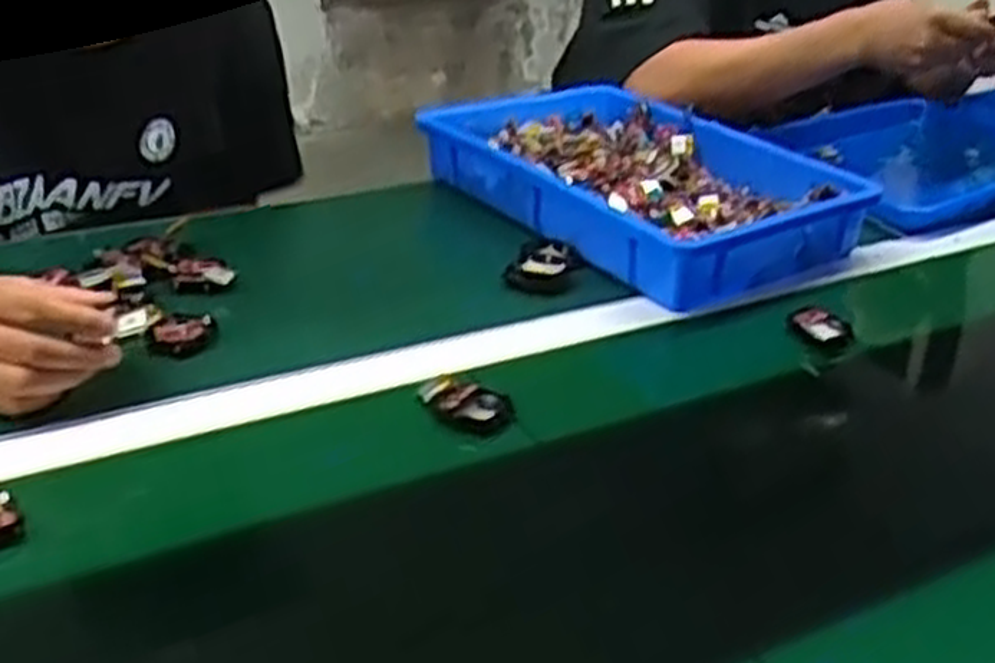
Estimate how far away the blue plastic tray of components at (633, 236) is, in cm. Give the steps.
Edges: (418, 113), (822, 266)
True size ≈ 39.2 cm
Apparent size = √((822 − 418)² + (266 − 113)²) = 432 px
Focal length ≈ 1150 px
Distance = focal length × true size ÷ apparent size = 1150 × 39.2 ÷ 432 = 104.4 cm
